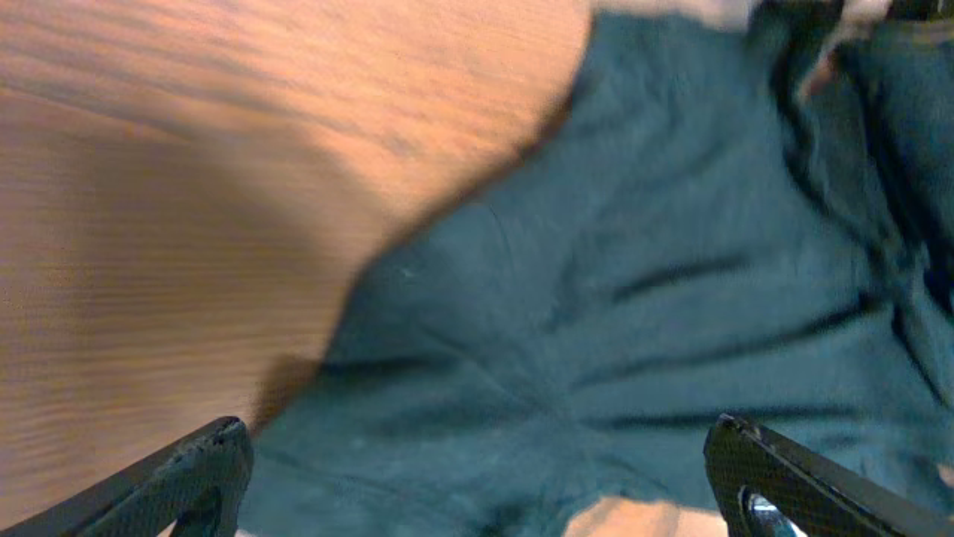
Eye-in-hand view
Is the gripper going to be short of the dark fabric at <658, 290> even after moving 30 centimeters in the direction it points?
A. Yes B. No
B
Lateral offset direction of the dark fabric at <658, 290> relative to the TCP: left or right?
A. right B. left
A
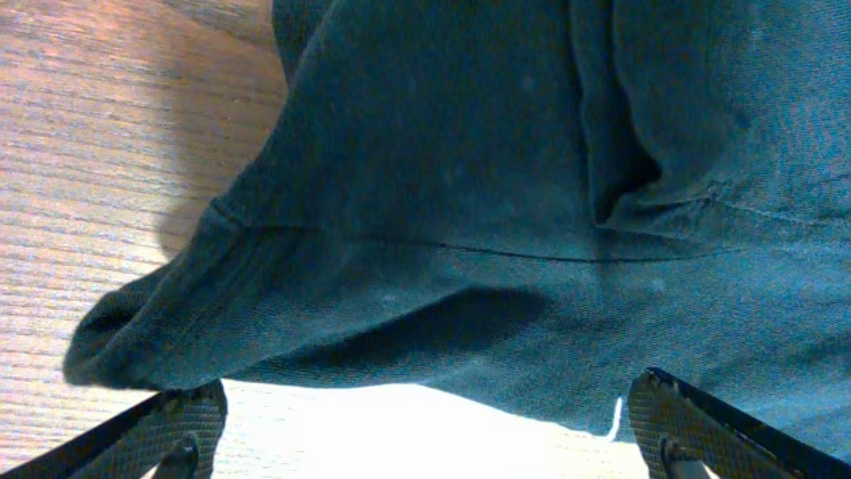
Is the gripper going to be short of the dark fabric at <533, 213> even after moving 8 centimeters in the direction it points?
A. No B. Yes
A
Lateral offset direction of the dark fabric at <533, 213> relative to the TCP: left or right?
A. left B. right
B
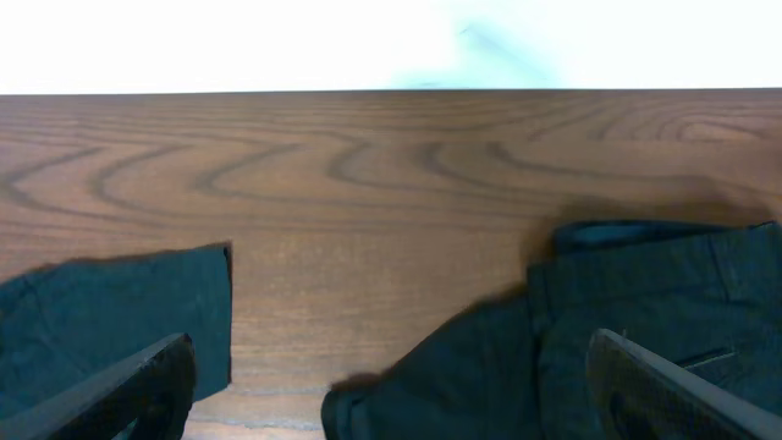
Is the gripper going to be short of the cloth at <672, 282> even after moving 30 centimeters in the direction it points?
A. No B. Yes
A
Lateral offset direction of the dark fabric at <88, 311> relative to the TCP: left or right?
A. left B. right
A
